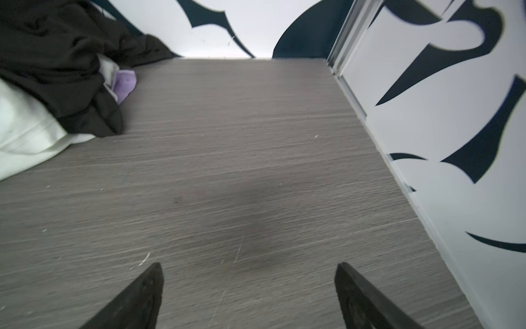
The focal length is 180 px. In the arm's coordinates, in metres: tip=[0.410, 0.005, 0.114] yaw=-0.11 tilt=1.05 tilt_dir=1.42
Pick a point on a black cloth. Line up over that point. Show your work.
Black cloth: pixel (53, 33)
Where the gripper would land: (242, 281)
Gap right in the picture ~ -0.227 m
Gap up in the picture ~ 0.225 m
Picture right, in the arm's axes = (cos(yaw), sin(yaw)) = (cos(-0.11), sin(-0.11)) = (0.994, -0.110)
Picture up, in the arm's axes = (-sin(yaw), cos(yaw)) = (0.110, 0.994)
Move = gap right * picture right + gap up * picture up = -0.227 * (0.994, -0.110) + 0.225 * (0.110, 0.994) = (-0.201, 0.249) m
Target = tip + move = (0.410, 0.005) + (-0.201, 0.249) = (0.209, 0.254) m
Distance to move = sqrt((-0.201)**2 + 0.249**2) = 0.320 m
Lined up already (within 0.02 m)? 0.320 >= 0.02, so no
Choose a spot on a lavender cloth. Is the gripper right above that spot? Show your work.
Lavender cloth: pixel (125, 80)
Where the gripper would land: (242, 281)
Gap right in the picture ~ -0.184 m
Gap up in the picture ~ 0.241 m
Picture right, in the arm's axes = (cos(yaw), sin(yaw)) = (cos(-0.11), sin(-0.11)) = (0.994, -0.110)
Picture up, in the arm's axes = (-sin(yaw), cos(yaw)) = (0.110, 0.994)
Move = gap right * picture right + gap up * picture up = -0.184 * (0.994, -0.110) + 0.241 * (0.110, 0.994) = (-0.156, 0.260) m
Target = tip + move = (0.410, 0.005) + (-0.156, 0.260) = (0.254, 0.265) m
Distance to move = sqrt((-0.156)**2 + 0.260**2) = 0.303 m
Lined up (within 0.02 m)? 0.303 >= 0.02, so no
